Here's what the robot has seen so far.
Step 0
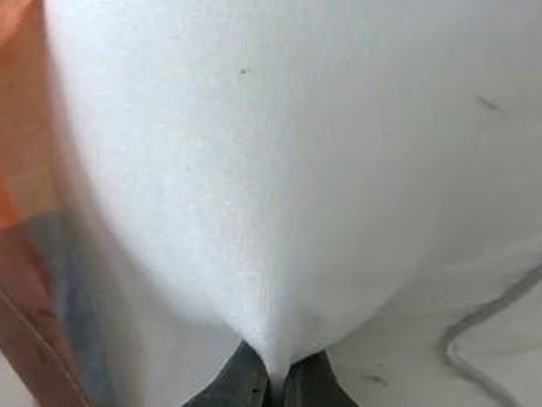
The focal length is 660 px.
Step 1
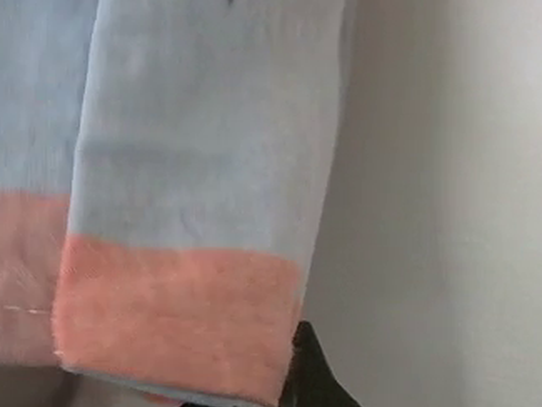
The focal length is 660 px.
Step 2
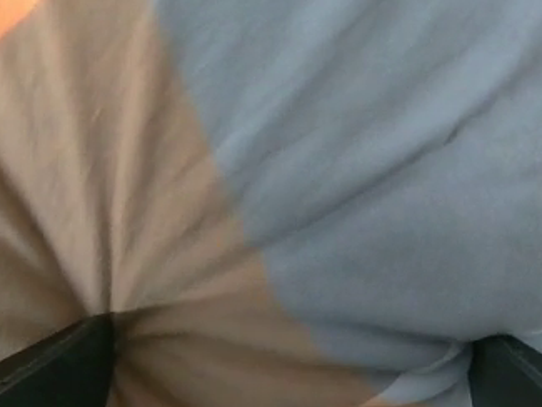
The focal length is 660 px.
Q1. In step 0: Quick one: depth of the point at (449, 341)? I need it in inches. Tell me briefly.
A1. Looks like 7.7 inches.

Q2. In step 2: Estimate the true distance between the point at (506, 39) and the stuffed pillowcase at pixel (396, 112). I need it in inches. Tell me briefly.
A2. 1.0 inches or so.

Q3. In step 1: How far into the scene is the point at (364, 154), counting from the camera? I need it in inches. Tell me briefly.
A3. 10.9 inches.

